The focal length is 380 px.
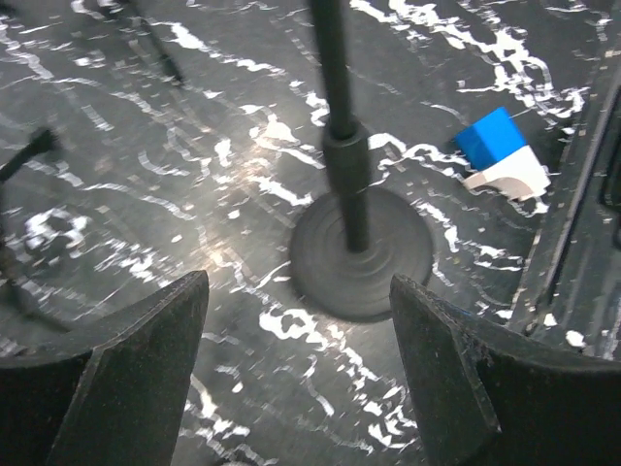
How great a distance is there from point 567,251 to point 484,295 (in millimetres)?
98

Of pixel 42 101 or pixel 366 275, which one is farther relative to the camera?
pixel 42 101

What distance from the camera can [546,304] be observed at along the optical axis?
0.347 m

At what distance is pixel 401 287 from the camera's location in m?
0.136

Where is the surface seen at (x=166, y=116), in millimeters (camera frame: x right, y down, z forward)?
(-112, -97, 309)

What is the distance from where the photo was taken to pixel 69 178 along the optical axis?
294 mm

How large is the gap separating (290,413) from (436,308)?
0.232 metres

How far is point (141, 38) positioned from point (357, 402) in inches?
13.75

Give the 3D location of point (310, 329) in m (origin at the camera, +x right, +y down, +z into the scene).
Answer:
(0.006, 0.076, 0.309)

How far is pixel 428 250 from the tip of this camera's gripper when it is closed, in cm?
15.7

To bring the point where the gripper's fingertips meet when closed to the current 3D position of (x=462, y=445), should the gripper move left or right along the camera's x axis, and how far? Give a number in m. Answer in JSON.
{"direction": "right", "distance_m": 0.037}

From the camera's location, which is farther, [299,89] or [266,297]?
[299,89]

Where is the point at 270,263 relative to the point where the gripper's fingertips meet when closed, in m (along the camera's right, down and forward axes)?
(-0.025, 0.004, 0.160)

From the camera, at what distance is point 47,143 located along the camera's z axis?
28.8 centimetres

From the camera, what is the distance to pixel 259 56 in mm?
326

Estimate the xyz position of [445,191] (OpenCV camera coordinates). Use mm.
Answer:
(127, -40, 338)

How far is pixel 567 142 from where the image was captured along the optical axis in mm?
363

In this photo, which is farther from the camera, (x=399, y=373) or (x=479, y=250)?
(x=479, y=250)

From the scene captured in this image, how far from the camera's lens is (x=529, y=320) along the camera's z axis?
34.2 centimetres

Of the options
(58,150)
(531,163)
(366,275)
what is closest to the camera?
(366,275)

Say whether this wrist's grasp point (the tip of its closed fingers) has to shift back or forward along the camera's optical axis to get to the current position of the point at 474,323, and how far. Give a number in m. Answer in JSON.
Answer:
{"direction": "back", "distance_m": 0.054}

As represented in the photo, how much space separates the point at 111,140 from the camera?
30.1 cm

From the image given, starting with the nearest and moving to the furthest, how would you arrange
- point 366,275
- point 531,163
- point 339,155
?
point 339,155 → point 366,275 → point 531,163

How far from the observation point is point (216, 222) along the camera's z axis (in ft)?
1.005

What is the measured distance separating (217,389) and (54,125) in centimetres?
24.3

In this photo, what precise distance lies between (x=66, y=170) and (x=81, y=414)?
284 mm

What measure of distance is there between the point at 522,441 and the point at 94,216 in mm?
308
